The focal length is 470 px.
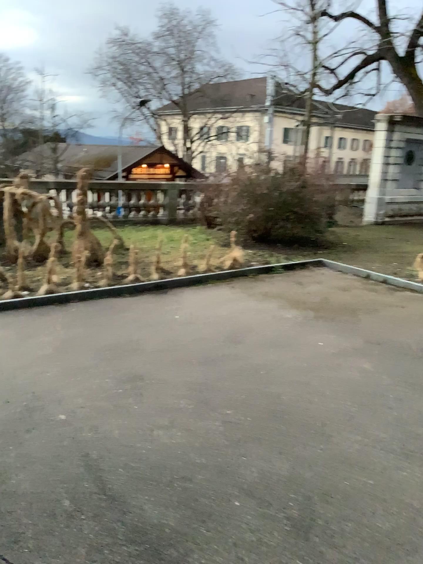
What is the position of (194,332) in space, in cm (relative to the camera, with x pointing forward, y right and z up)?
(421, -15, -51)

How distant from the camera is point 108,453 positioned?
246cm

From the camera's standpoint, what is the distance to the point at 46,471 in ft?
7.54

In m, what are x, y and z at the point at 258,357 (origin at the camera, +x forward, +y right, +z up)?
(3.75, 0.38, -0.65)

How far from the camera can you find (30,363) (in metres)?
3.46

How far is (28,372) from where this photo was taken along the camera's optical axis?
10.9ft

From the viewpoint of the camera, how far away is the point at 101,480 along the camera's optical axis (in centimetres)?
226

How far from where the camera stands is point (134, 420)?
9.12 feet

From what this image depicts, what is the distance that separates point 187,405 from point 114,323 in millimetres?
1607

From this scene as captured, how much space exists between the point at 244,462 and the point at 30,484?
1048mm

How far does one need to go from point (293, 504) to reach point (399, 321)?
2.97m

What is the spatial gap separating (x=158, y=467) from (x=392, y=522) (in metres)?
1.11

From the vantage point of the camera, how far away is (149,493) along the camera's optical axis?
2.19 metres

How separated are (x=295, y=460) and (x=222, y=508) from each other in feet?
1.76

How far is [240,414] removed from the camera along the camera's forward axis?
2.90m

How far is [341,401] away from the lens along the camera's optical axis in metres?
3.10

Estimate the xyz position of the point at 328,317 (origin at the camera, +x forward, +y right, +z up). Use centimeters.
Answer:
(474, 119, -42)

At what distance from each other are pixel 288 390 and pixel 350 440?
2.08ft
